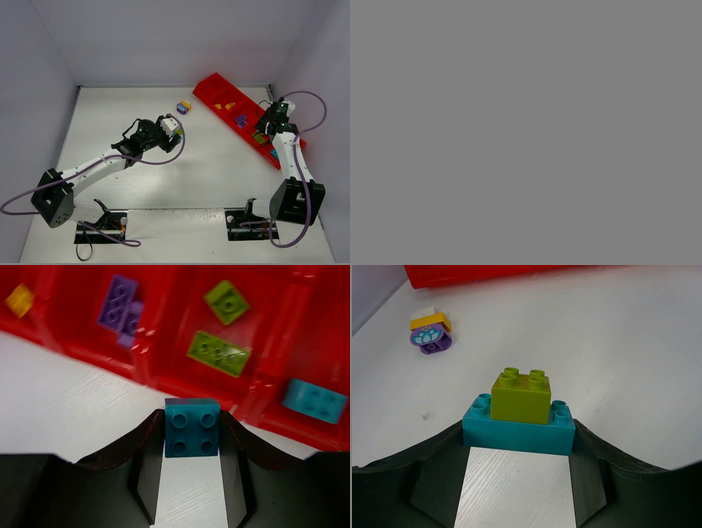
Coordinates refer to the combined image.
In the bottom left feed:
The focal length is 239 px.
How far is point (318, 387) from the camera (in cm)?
24.0
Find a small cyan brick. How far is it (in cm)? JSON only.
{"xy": [192, 430], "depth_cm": 13.6}
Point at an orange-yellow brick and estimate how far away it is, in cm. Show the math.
Location: (20, 300)
Endpoints: (11, 310), (30, 290)
Size in pixels = √((30 − 11)² + (310 − 290)²) = 28 px
Real size ≈ 3.6 cm
Depth = focal length × real size ÷ size in pixels = 239 × 3.6 ÷ 28 = 30.7 cm
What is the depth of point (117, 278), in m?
0.282
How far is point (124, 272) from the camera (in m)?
0.302
